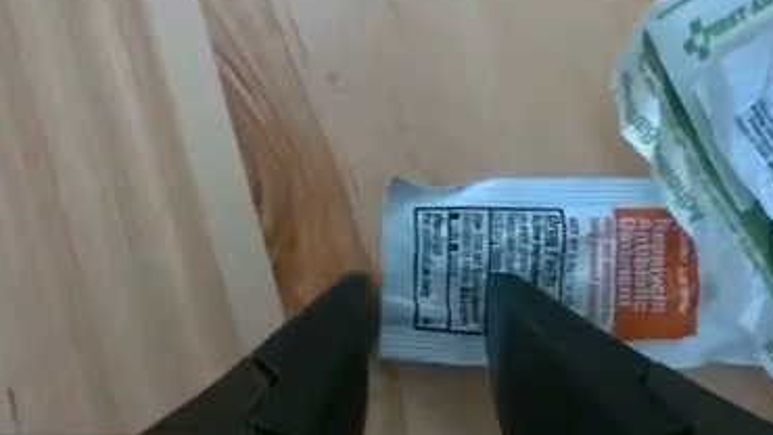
> What planar nudge makes the fingers point straight at the white packet at (581, 235)? Use mm. Roughly is fine.
Approximately 17 mm right and 21 mm up.
